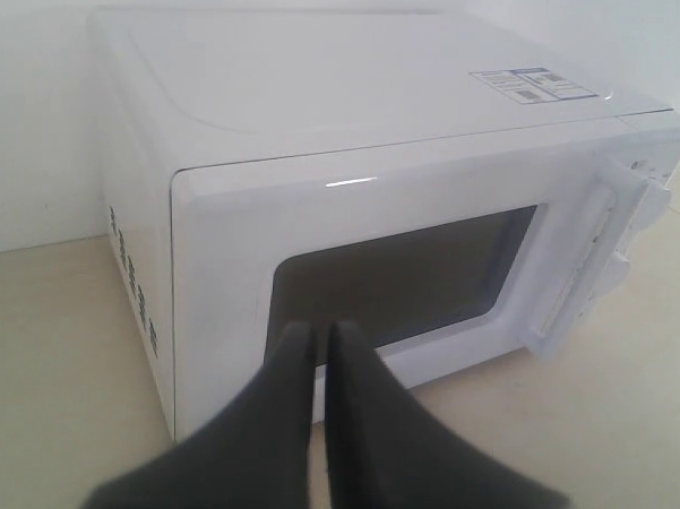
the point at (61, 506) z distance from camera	15.1 in
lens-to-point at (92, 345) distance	19.5 in
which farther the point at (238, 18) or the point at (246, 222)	the point at (238, 18)
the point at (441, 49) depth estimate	19.4 in
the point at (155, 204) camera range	12.9 in
